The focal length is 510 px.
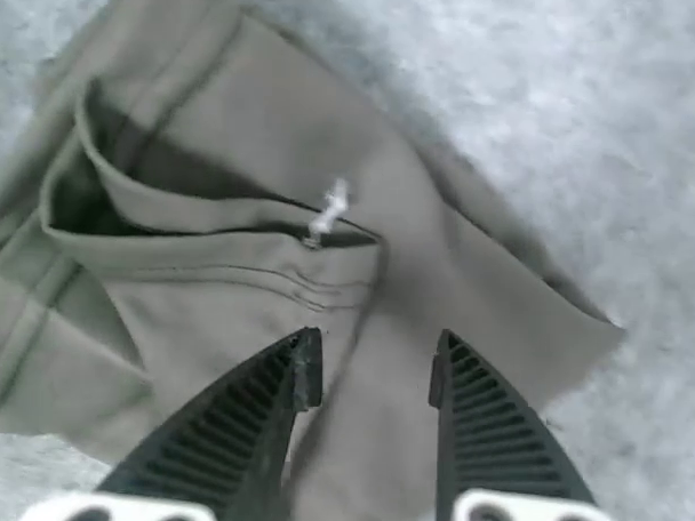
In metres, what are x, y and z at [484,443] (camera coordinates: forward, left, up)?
(0.090, -0.024, -0.032)

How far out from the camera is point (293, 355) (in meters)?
0.118

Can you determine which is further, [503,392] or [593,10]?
[593,10]

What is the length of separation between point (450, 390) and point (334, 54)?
100 mm

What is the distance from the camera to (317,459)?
18.5 cm

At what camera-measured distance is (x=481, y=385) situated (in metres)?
0.107

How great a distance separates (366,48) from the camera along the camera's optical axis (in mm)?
149

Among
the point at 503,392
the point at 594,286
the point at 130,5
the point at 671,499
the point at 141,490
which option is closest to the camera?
the point at 141,490

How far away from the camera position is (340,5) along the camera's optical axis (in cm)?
14.5

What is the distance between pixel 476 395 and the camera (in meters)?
0.104

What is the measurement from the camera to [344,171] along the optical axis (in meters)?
0.151

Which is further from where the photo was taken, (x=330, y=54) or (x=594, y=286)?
(x=594, y=286)

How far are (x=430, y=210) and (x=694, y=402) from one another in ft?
0.424

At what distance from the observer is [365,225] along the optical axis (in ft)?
0.508

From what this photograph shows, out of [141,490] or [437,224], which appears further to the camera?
[437,224]

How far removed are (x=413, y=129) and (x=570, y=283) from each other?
0.076 m

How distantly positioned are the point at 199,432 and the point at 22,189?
105 mm

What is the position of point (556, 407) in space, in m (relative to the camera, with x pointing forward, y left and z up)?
(0.191, -0.078, -0.055)

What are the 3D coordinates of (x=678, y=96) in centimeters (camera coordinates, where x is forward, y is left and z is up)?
(15.4, -10.0, 4.9)

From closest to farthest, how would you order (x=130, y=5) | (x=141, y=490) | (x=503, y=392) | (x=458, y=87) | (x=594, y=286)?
(x=141, y=490)
(x=503, y=392)
(x=130, y=5)
(x=458, y=87)
(x=594, y=286)

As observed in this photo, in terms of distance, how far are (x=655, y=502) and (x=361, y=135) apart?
0.624 feet

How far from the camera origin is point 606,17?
14.7cm
